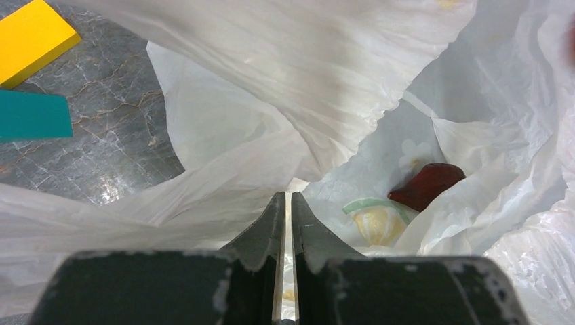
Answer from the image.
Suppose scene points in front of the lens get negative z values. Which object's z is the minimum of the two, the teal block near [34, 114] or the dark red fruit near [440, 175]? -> the dark red fruit
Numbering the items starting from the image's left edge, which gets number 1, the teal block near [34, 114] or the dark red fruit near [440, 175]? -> the teal block
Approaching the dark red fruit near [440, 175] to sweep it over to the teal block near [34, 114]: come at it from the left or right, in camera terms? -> right
